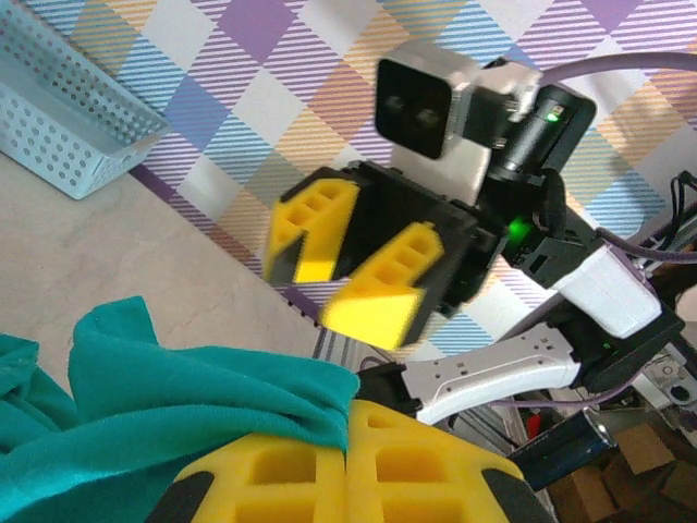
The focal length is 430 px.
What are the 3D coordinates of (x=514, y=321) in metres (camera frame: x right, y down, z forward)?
(0.316, 0.108, 0.783)

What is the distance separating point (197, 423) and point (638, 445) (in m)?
3.231

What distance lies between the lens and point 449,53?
186 millimetres

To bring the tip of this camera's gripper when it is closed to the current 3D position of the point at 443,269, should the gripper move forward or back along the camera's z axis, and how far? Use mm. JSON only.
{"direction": "forward", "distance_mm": 87}

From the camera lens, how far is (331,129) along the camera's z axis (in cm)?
68.1

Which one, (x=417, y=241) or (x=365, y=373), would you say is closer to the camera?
(x=417, y=241)

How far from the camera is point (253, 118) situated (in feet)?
2.256

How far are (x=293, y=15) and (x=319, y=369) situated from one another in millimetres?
666

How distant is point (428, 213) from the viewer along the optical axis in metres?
0.202

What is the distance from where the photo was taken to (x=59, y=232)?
490 mm

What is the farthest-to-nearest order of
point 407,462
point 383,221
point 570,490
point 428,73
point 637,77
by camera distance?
point 570,490
point 637,77
point 383,221
point 428,73
point 407,462

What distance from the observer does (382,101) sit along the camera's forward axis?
0.670 feet

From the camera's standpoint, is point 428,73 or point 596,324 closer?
point 428,73

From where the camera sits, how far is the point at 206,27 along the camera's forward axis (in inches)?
25.32

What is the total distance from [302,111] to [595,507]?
3155 mm

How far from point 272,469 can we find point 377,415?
0.022m

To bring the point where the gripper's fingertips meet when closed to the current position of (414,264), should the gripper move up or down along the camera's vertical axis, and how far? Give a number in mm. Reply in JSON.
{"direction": "up", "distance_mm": 35}

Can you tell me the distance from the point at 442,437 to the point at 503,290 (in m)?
0.736

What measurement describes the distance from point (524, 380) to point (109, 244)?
1.690ft

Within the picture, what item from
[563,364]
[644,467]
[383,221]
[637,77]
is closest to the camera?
[383,221]

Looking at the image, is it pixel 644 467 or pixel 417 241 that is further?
pixel 644 467

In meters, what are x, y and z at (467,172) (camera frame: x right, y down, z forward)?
(0.066, -0.047, 0.223)

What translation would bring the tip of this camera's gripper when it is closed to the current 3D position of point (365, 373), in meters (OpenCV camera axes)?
(0.025, 0.086, 0.378)

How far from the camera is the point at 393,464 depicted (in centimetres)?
7.1

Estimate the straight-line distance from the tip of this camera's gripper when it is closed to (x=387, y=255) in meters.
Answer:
0.098

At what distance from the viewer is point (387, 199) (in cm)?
22.5

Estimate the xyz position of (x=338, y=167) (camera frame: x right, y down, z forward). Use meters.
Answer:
(-0.007, -0.157, 0.703)
